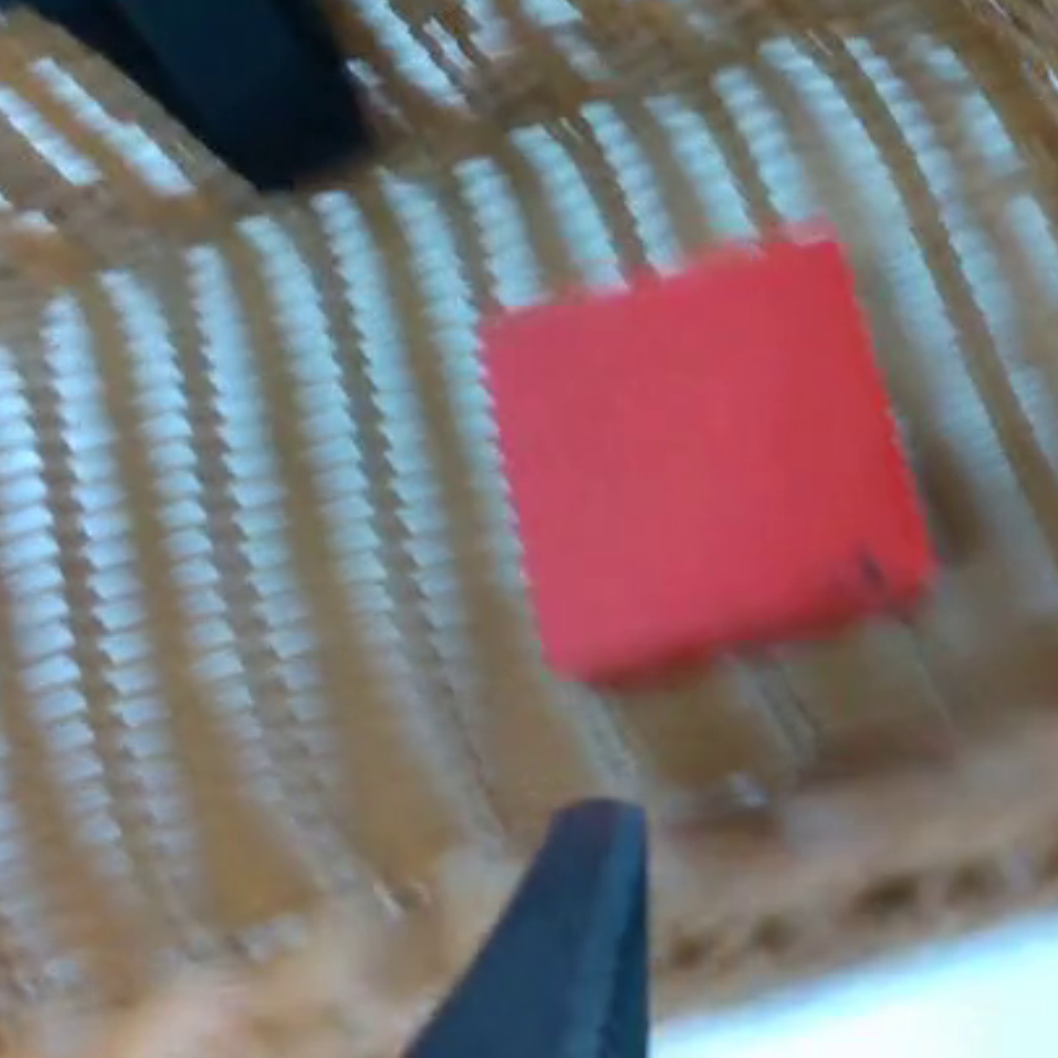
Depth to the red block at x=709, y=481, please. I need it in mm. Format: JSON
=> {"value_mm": 211}
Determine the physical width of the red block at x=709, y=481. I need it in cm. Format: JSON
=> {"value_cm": 5.2}
